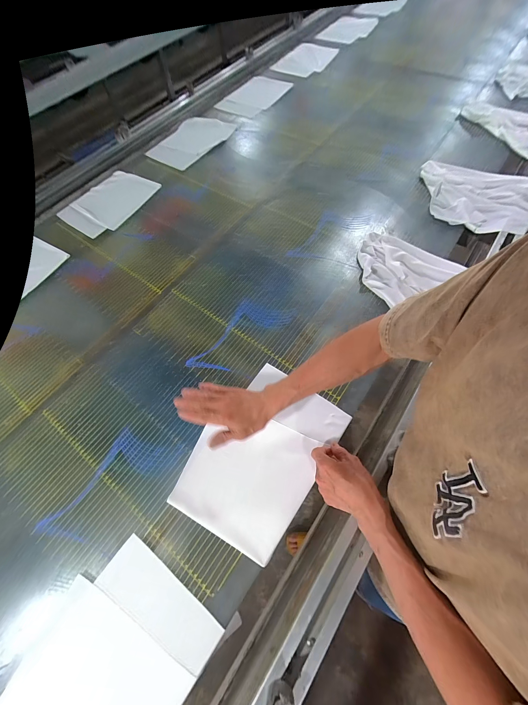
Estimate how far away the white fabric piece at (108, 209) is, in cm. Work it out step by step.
Endpoints: (57, 215), (161, 186)
True size ≈ 36.2 cm
Apparent size = sqrt((161 - 57)^2 + (215 - 186)^2) = 108 px
Focal length ≈ 250 px
Distance from the camera = focal length * true size / apparent size = 250 * 36.2 / 108 = 83.8 cm
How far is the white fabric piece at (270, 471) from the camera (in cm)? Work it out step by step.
Endpoints: (318, 395), (230, 545)
True size ≈ 33.6 cm
Apparent size = sqrt((318 - 230)^2 + (545 - 395)^2) = 174 px
Distance from the camera = focal length * true size / apparent size = 250 * 33.6 / 174 = 48.3 cm
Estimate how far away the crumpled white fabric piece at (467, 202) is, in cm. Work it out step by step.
Endpoints: (419, 177), (527, 195)
True size ≈ 32.1 cm
Apparent size = sqrt((527 - 419)^2 + (195 - 177)^2) = 109 px
Distance from the camera = focal length * true size / apparent size = 250 * 32.1 / 109 = 73.6 cm
